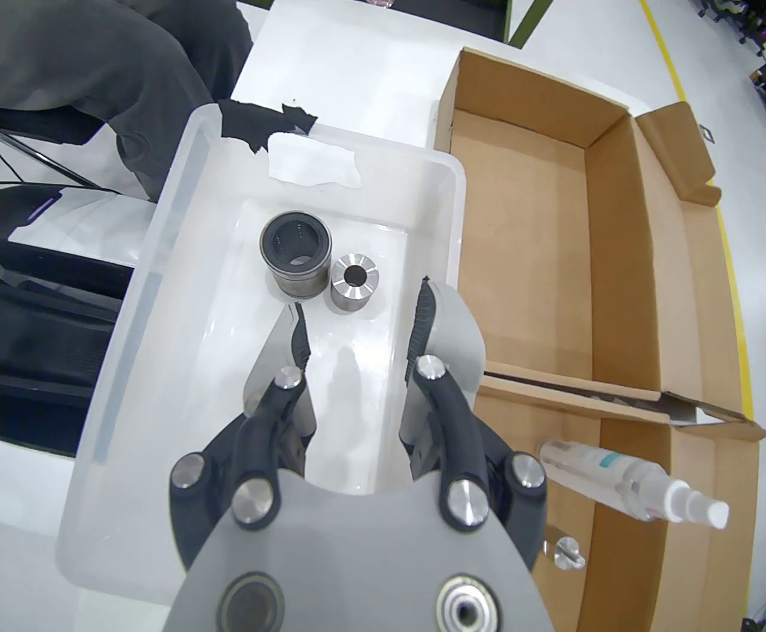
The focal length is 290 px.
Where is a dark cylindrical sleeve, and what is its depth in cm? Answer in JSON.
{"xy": [296, 255], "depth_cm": 25.0}
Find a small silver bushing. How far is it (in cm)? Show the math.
Pixel: (354, 291)
Opposite edges: (330, 281), (378, 283)
Apparent size = √((378 − 330)² + (283 − 281)²) = 48 px
Actual size ≈ 3.8 cm
Depth = focal length × actual size / apparent size = 290 × 3.8 / 48 = 23.0 cm
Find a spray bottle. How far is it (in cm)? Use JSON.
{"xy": [622, 479], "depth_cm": 18.1}
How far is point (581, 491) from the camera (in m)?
0.214
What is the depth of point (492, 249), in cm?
30.8
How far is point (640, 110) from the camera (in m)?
0.405
